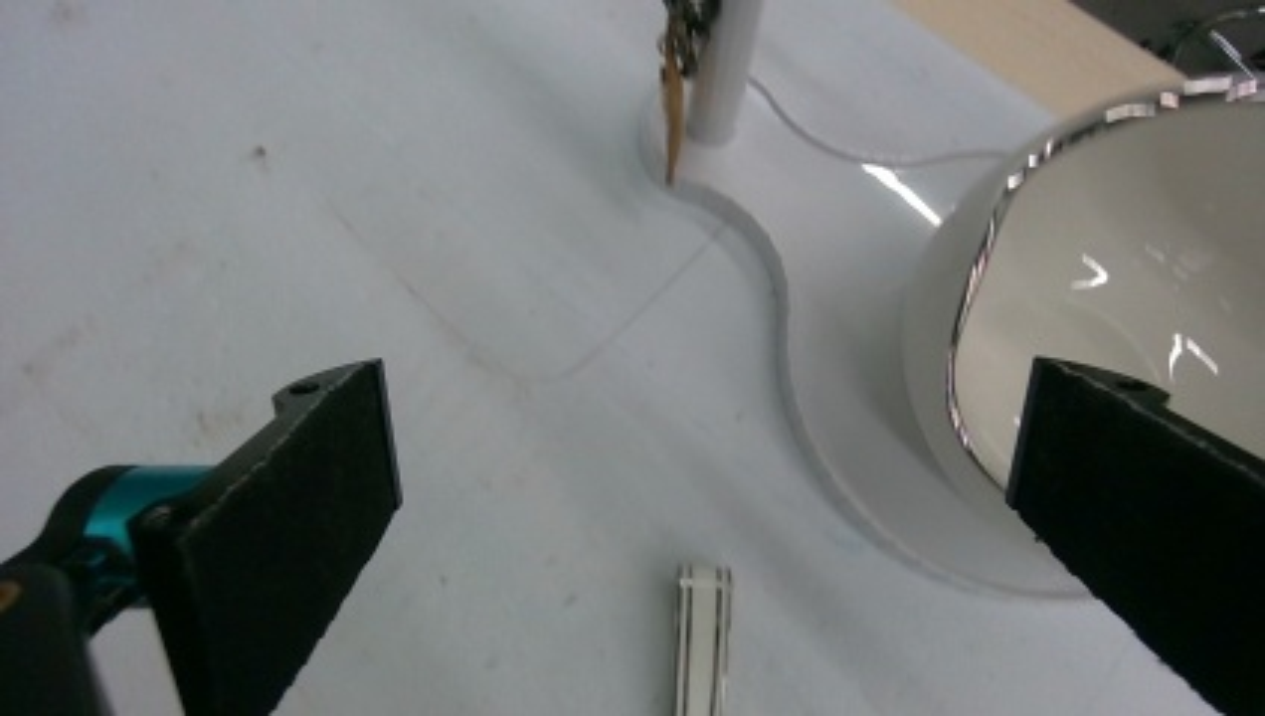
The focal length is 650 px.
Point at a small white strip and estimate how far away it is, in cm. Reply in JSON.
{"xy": [702, 627], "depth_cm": 21.7}
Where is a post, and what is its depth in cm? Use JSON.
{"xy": [723, 58], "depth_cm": 21.7}
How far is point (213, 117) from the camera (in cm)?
27.8
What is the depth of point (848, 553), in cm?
22.4
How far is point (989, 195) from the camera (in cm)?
16.7
